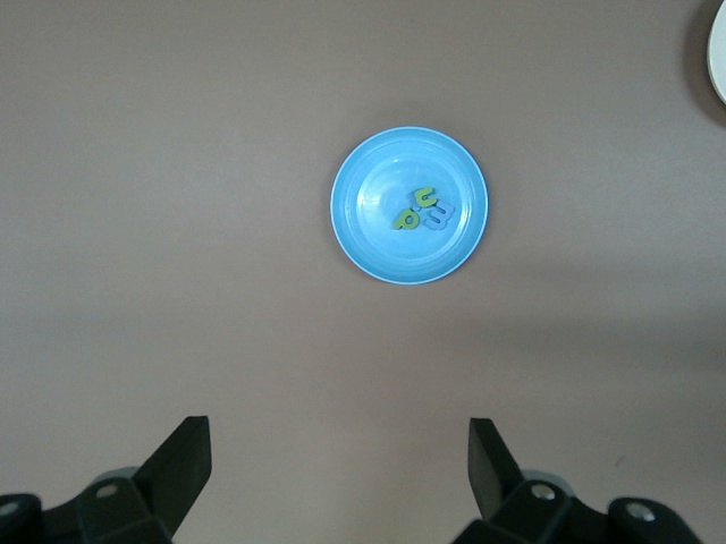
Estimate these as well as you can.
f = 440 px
### I need the offset from my fingertips to the blue plate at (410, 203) along my own left/right, up/down and forward/back axes.
1) 6.6 cm left / 12.2 cm down / 42.5 cm forward 2) 6.6 cm left / 12.2 cm up / 42.5 cm forward 3) 6.6 cm right / 12.2 cm down / 42.5 cm forward 4) 6.6 cm right / 12.2 cm up / 42.5 cm forward
4

